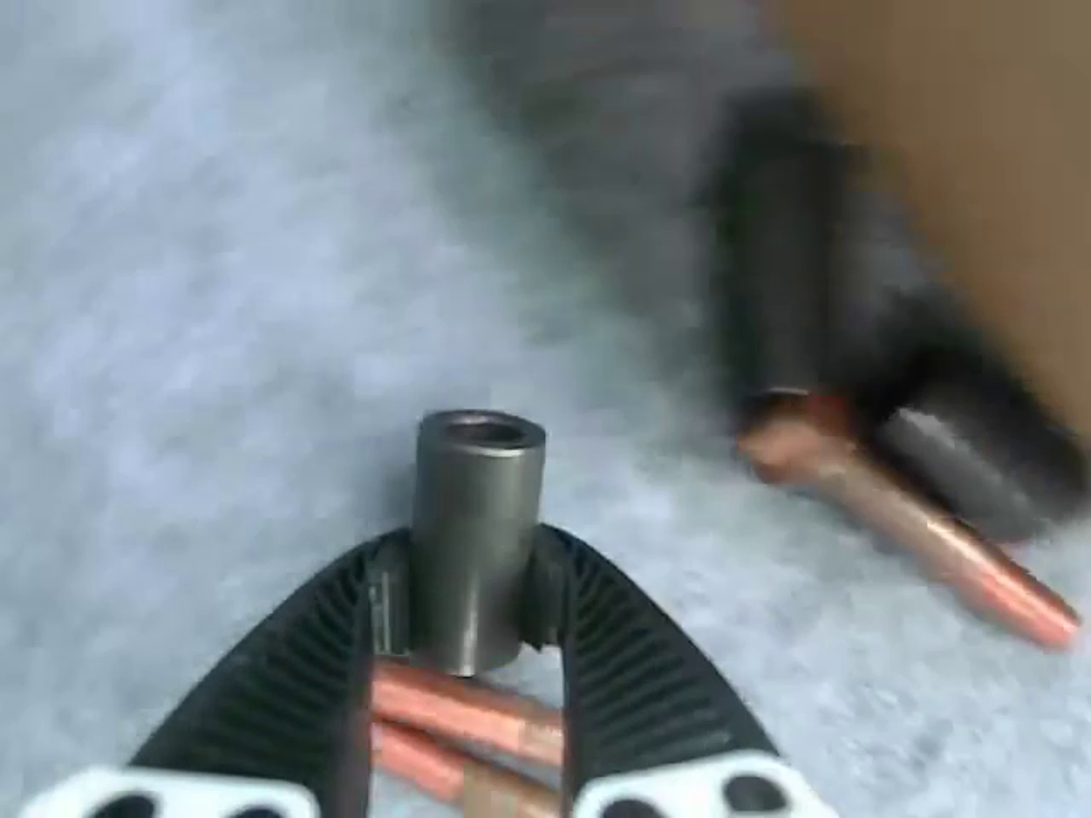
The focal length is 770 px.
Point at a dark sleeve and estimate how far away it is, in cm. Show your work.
Position in the image: (478, 513)
Opposite edges: (464, 676), (483, 409)
Apparent span = sqrt((483 - 464)**2 + (676 - 409)**2) = 268 px
True span ~ 3.9 cm
Distance = focal length * true span / apparent span = 770 * 3.9 / 268 = 11.2 cm
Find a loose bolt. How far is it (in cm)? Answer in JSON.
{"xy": [921, 539], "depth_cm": 13.2}
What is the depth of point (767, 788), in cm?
7.5
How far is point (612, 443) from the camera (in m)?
0.136
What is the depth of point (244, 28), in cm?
12.1
